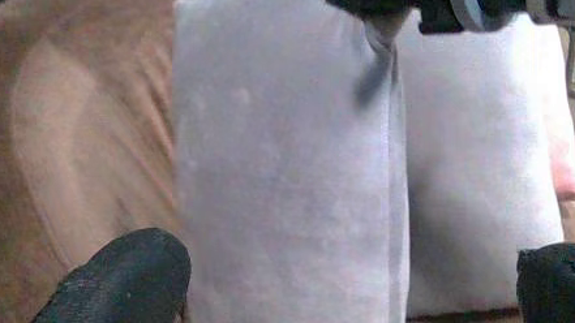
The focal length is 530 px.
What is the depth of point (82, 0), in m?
0.595
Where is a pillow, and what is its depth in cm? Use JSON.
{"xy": [290, 104], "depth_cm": 39.8}
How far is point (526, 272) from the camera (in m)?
0.099
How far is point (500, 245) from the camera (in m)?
0.555
